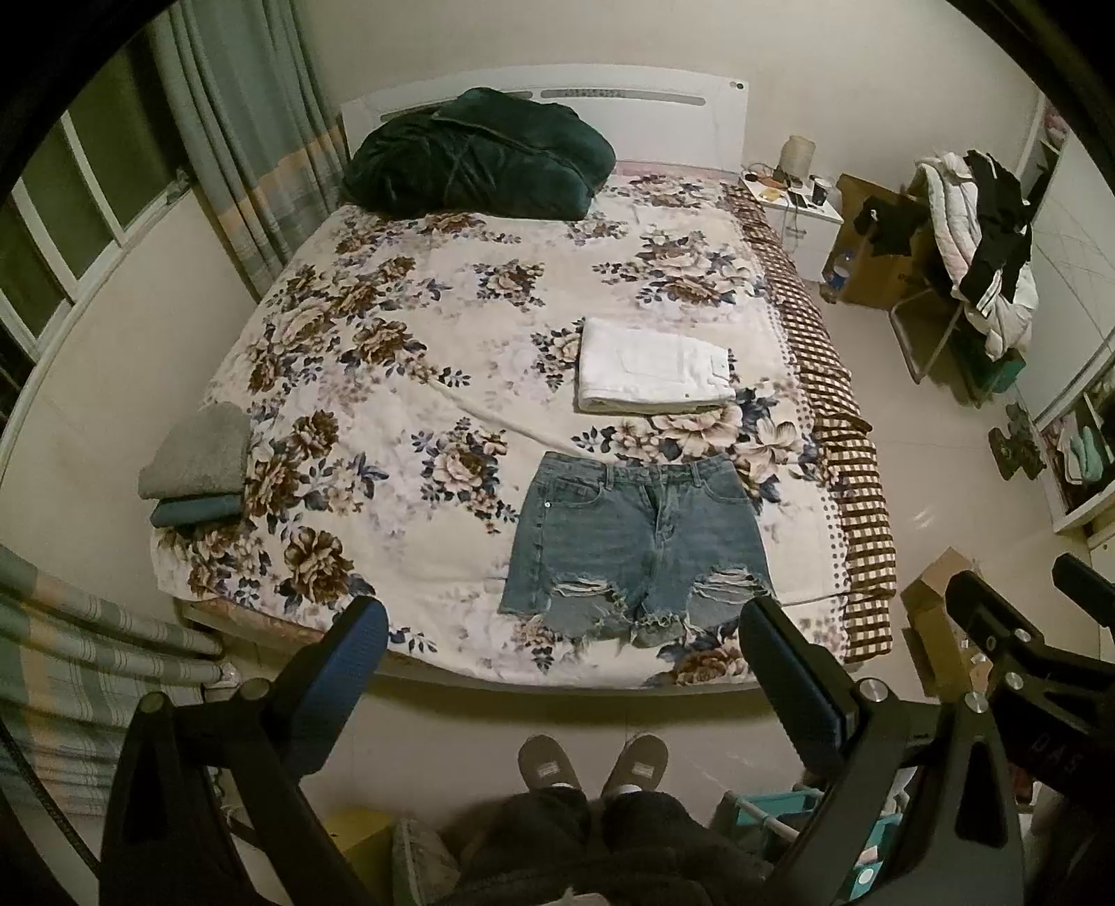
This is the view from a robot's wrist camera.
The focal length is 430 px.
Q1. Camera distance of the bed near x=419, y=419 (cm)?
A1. 87.1 centimetres

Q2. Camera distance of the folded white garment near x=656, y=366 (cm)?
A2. 87.0 centimetres

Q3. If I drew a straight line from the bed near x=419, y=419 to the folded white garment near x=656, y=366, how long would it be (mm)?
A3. 514 millimetres

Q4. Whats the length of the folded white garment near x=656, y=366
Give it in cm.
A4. 33.1 centimetres

